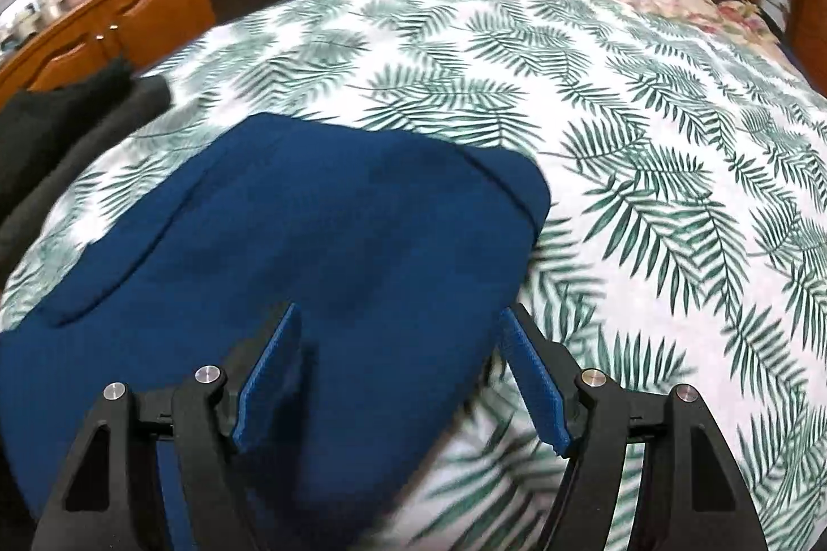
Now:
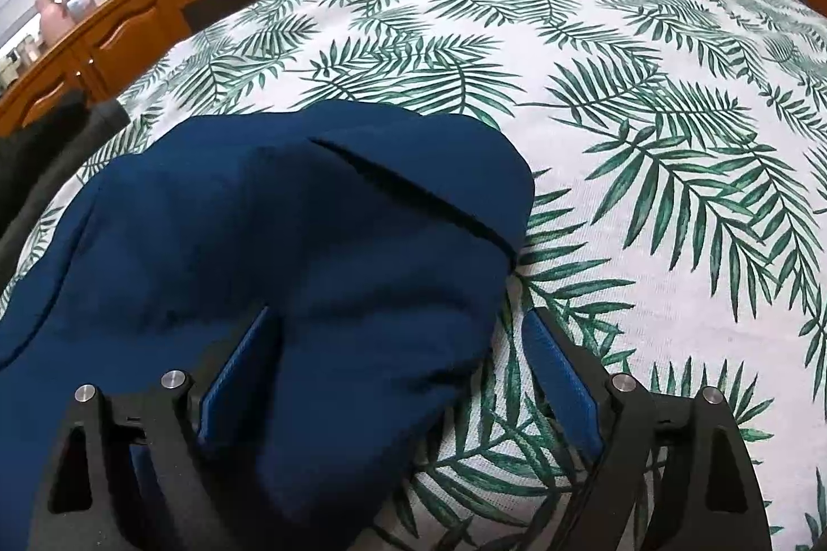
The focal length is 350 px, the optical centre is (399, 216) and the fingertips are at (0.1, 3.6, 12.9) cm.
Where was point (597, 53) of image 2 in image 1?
[600, 116]
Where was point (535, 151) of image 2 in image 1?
[552, 189]
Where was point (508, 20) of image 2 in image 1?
[533, 72]
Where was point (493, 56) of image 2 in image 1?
[521, 107]
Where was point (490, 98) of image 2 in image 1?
[520, 144]
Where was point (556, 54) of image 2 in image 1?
[570, 112]
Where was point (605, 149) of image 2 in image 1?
[596, 193]
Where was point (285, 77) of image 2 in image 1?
[345, 91]
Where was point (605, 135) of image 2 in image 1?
[598, 183]
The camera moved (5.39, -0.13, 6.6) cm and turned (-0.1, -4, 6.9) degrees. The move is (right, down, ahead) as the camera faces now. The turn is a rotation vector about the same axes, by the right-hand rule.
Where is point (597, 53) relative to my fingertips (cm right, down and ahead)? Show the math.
Same point in image 1: (600, 116)
Lens distortion: too large to triangulate
Depth ≈ 20.6 cm
Right of the camera ≈ 14.5 cm
Down from the camera ≈ -11.9 cm
Offset = (right, down, depth) − fingertips = (14.5, -11.9, 20.6) − (0.1, 3.6, 12.9) = (14.4, -15.5, 7.7) cm
Is that point where the fingertips would close? no
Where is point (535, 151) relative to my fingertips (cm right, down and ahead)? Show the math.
Same point in image 1: (552, 189)
Lens distortion: too large to triangulate
Depth ≈ 16.3 cm
Right of the camera ≈ 6.8 cm
Down from the camera ≈ -3.2 cm
Offset = (right, down, depth) − fingertips = (6.8, -3.2, 16.3) − (0.1, 3.6, 12.9) = (6.7, -6.8, 3.4) cm
Is that point where the fingertips would close? no
